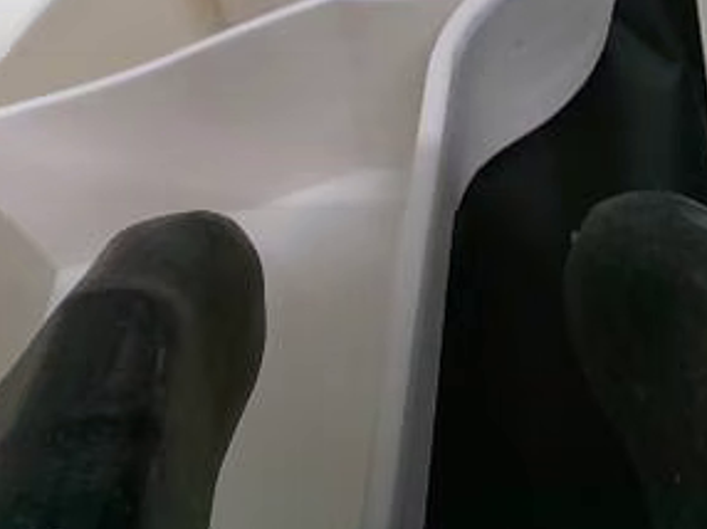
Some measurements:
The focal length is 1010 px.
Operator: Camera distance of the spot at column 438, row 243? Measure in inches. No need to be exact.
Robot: 4
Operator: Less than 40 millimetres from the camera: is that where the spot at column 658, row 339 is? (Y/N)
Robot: N
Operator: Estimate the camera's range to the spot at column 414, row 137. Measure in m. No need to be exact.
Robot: 0.14
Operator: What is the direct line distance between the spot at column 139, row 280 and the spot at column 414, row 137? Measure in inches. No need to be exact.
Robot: 3
